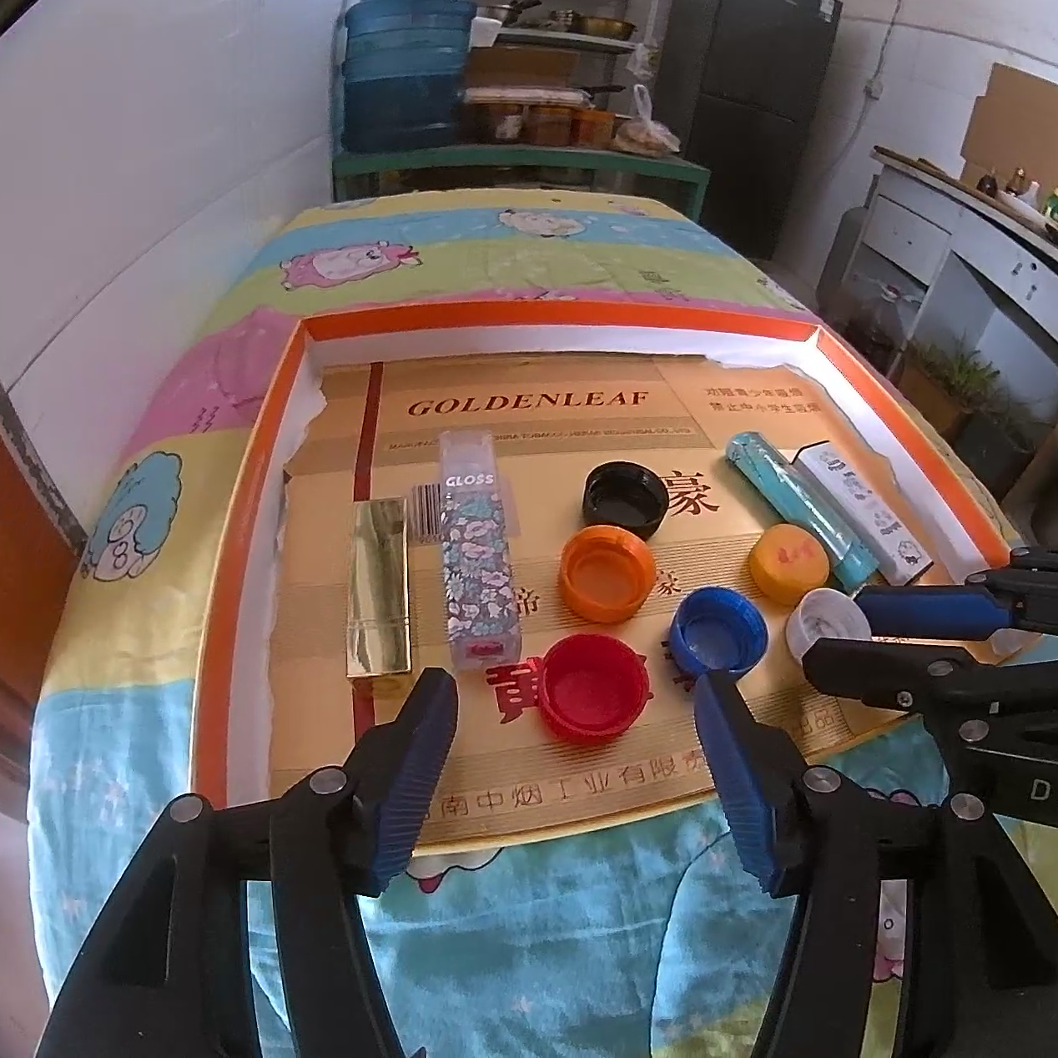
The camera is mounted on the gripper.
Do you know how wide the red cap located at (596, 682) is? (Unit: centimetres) Close to 3.0 cm.
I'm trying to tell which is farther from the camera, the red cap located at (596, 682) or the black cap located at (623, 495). The farther one is the black cap.
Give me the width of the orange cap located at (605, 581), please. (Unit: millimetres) That'd be about 30 mm.
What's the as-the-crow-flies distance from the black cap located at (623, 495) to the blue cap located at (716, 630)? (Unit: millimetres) Around 59 mm, point to point.
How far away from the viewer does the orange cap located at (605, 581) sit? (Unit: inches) The camera is 6.6 in from the orange cap located at (605, 581).
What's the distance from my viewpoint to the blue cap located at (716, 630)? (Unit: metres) Around 0.161 m.
